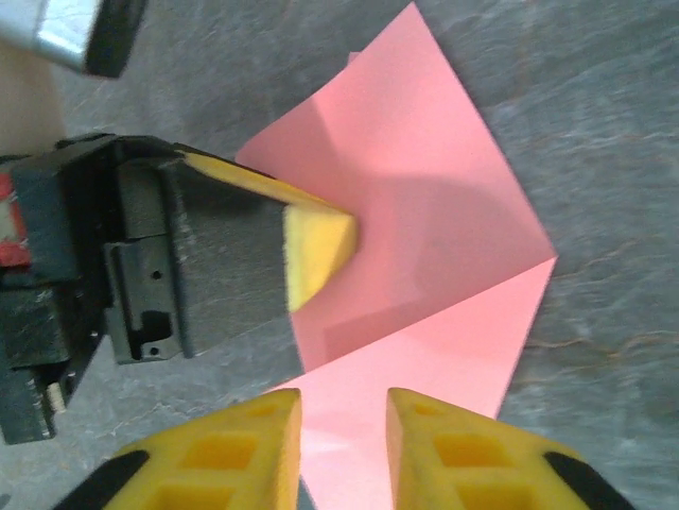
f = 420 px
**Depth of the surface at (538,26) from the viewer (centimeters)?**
12.8

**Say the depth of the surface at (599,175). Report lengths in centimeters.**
11.8

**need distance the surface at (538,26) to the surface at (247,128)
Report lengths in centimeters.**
12.4

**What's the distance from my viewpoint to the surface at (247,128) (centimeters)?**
19.2

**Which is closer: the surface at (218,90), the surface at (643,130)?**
surface at (643,130)

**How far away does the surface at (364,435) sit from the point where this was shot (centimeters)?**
15.4

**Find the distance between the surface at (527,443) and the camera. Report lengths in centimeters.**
6.6

